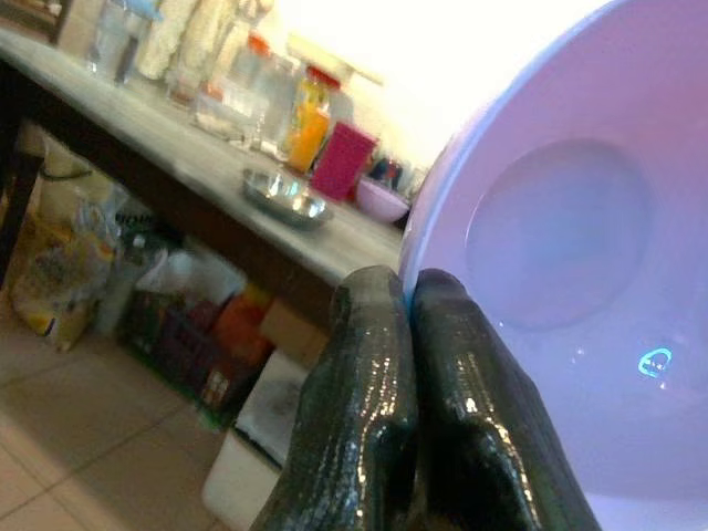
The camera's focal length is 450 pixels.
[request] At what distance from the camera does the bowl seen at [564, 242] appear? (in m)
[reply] Roughly 0.138 m.
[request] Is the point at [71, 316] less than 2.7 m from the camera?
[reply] Yes.
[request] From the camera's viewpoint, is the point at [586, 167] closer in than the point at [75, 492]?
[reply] Yes.
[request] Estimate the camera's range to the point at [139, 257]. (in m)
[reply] Roughly 1.202 m.
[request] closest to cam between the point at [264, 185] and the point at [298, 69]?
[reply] The point at [264, 185].
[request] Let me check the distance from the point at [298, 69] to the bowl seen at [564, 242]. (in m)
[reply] Roughly 1.210 m.
